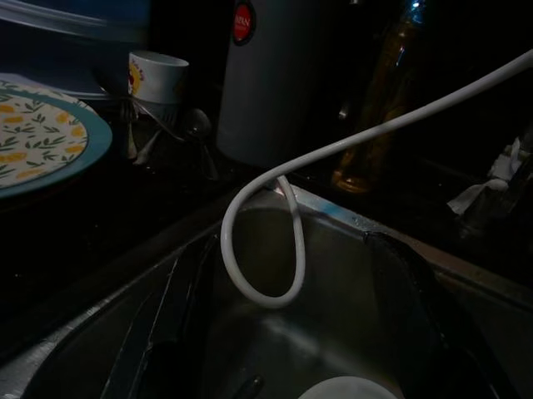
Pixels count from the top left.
Query: Any idea how wide the cup is, in m? Answer in JSON.
Result: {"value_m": 0.076}
Query: how far away is the cup from the camera in this shot
I need it in m. Answer in JSON.
Result: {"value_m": 0.467}
Query: Distance from the cup at pixel [156, 79] to the white hose at pixel [522, 62], in m? Answer in JSON.
Result: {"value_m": 0.411}
Query: Work out how far the white hose is from the camera's viewpoint. I need it in m. Answer in JSON.
Result: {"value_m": 0.247}
